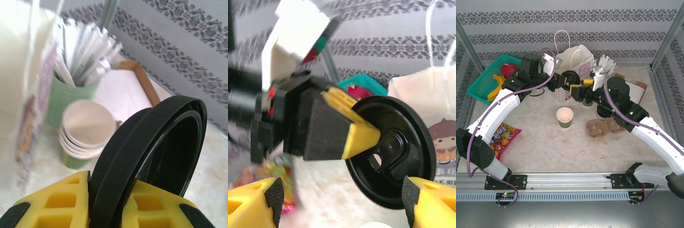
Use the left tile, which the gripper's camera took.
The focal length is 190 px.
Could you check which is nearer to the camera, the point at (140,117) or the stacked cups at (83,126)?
Pretty sure it's the point at (140,117).
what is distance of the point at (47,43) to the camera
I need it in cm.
21.7 cm or so.
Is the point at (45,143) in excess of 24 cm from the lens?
yes
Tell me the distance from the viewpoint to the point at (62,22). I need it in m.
I'd say 0.343 m.
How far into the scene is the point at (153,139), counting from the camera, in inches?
Close to 2.4 in.
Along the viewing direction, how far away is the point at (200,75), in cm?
It's 66.7 cm away.
